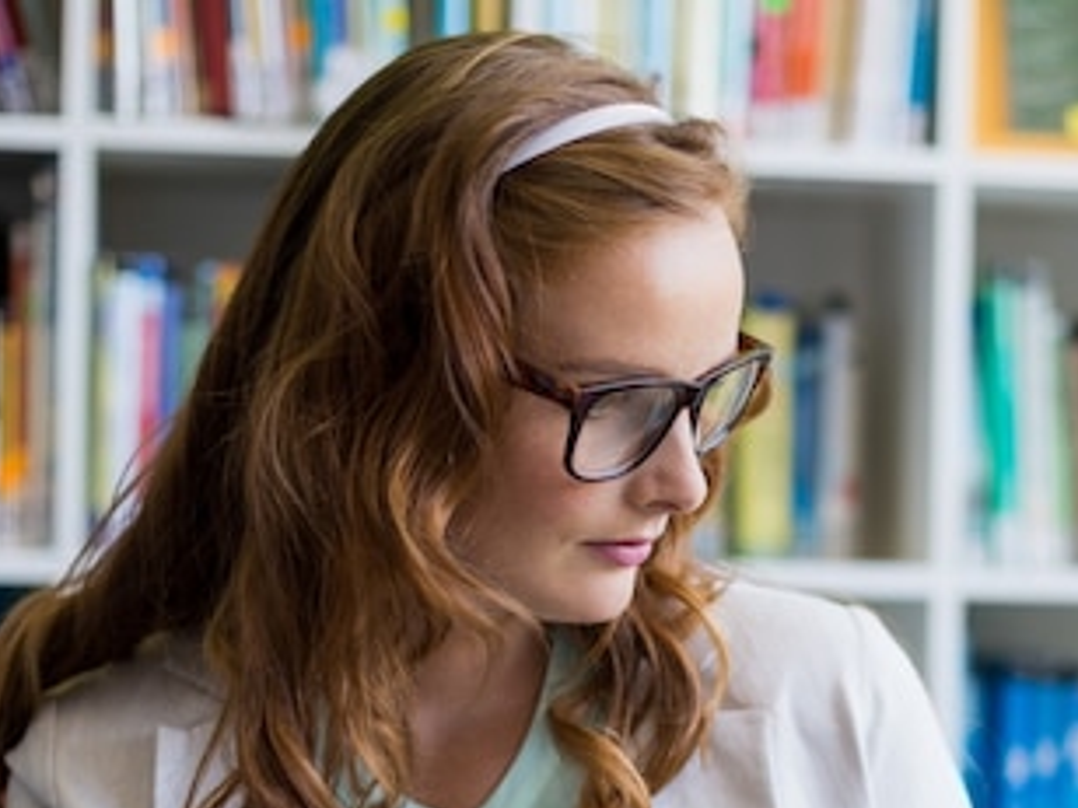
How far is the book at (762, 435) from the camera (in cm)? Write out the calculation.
Edges: (763, 300), (757, 557)
Real size ≈ 26.7 cm
Size in the image = √((763 − 757)² + (557 − 300)²) = 257 px
Focal length ≈ 2430 px
Depth = focal length × real size ÷ size in the image = 2430 × 26.7 ÷ 257 = 252.5 cm
